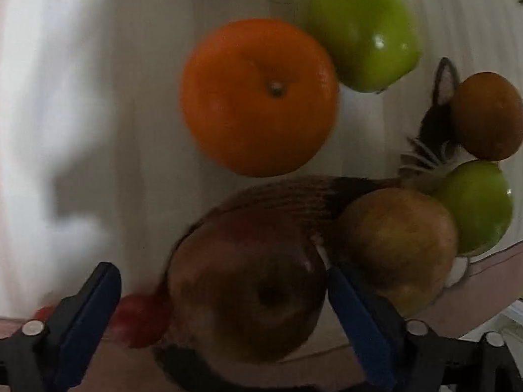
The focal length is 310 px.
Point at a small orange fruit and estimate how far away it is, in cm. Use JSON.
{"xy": [260, 89], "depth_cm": 9.6}
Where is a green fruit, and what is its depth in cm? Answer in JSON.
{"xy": [363, 20], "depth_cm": 9.8}
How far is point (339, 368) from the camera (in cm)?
17.0
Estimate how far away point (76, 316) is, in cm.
7.8
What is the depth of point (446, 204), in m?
0.13
